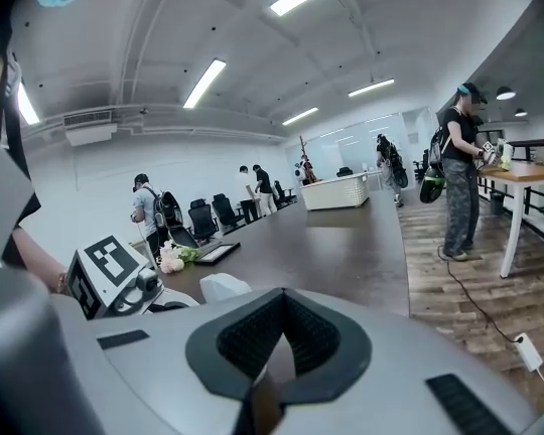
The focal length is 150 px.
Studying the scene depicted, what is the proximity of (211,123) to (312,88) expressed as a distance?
3125mm

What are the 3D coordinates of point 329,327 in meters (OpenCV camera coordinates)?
(0.028, 0.057, 0.064)

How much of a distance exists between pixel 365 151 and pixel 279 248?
487.9 cm

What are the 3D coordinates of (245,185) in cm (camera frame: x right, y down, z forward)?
(-65.1, -76.4, 363.2)

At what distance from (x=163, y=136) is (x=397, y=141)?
621.5 centimetres

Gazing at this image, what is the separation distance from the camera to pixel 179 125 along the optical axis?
3.075 meters

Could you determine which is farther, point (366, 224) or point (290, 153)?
point (290, 153)

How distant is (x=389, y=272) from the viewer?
0.676ft

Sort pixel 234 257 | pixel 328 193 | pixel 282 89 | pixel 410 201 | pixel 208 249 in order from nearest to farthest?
pixel 234 257 → pixel 208 249 → pixel 328 193 → pixel 410 201 → pixel 282 89

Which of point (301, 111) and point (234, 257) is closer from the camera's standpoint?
point (234, 257)

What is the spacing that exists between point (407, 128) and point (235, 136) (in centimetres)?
528.9

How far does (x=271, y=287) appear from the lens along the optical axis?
0.932 ft

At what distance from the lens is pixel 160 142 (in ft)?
9.941

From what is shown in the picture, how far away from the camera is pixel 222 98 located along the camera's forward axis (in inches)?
134.60

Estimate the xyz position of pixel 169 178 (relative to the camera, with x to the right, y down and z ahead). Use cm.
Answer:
(-238.7, -88.5, 318.5)

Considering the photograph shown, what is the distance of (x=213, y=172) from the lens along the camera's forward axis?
3.938 meters

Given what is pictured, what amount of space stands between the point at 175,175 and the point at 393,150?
4783 millimetres

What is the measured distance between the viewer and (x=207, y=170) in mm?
3822

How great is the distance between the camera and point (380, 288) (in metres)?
0.185

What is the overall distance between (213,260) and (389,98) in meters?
5.572

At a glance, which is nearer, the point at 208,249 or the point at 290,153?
the point at 208,249

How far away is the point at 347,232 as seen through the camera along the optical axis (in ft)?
1.383

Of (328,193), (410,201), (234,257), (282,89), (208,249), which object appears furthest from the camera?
(282,89)
